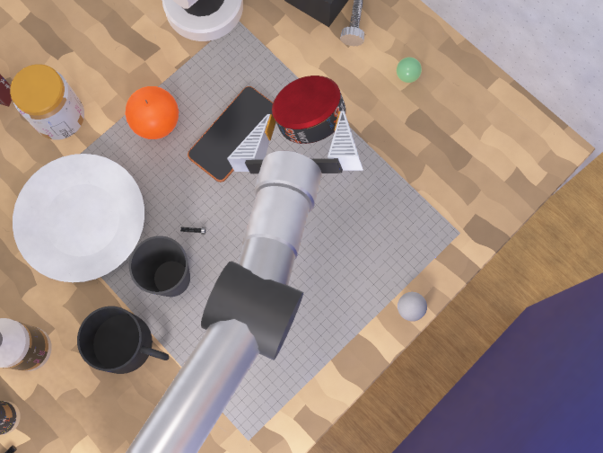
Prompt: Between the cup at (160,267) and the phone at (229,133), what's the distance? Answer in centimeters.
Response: 23.6

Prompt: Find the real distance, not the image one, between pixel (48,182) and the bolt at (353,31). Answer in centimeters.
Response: 53.4

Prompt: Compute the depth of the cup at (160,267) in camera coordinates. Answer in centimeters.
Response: 112.0

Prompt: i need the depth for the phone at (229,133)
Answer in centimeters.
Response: 116.7

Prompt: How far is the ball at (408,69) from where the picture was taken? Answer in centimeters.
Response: 116.2

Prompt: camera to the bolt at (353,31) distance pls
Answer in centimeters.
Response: 117.8

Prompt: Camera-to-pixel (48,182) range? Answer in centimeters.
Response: 114.3

